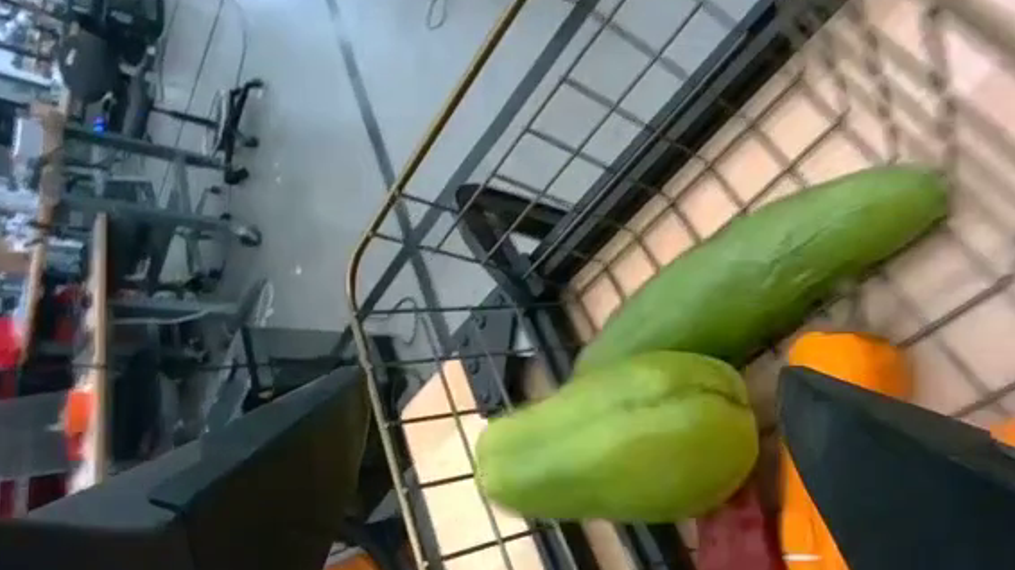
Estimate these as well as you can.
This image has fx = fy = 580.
Turned upside down by a half turn, would the image show the cucumber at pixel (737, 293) in its right half?
Answer: no
If someone blew on the cucumber from the side facing away from the middle of the photo, which way would it drift in the image, left or right?
Answer: left
